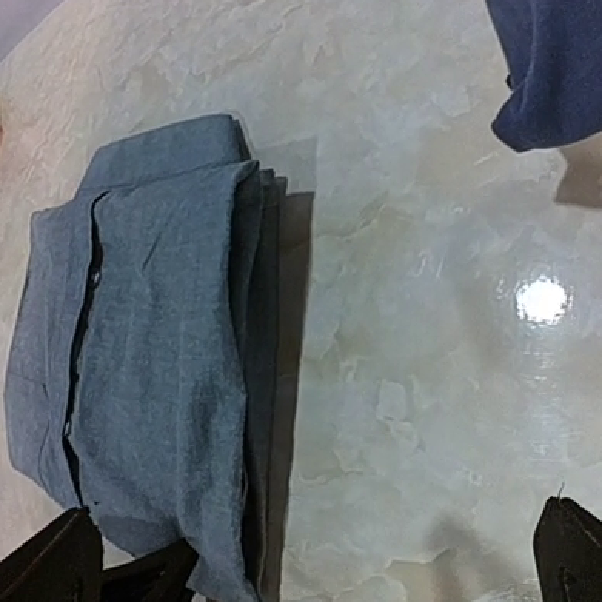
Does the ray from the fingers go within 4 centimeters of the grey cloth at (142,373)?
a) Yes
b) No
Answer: b) No
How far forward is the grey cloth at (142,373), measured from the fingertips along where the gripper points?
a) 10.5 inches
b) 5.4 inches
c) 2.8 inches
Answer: b) 5.4 inches
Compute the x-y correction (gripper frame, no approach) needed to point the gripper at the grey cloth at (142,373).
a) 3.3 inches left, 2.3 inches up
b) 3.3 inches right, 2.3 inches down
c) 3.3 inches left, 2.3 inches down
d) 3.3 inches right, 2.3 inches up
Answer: c) 3.3 inches left, 2.3 inches down
